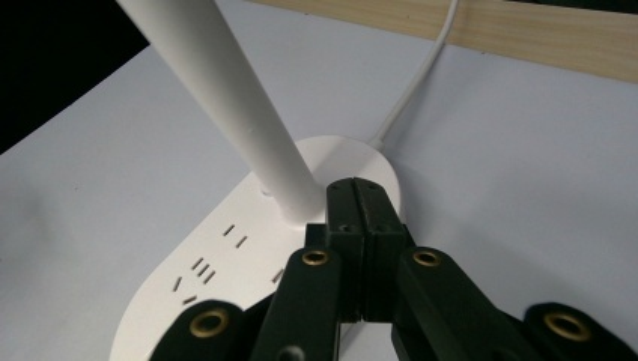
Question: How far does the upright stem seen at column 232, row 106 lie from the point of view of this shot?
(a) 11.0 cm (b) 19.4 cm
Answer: (a) 11.0 cm

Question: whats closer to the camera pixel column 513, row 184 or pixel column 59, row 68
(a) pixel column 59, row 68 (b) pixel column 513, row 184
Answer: (b) pixel column 513, row 184

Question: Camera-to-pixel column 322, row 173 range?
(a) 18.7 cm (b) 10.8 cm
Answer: (a) 18.7 cm

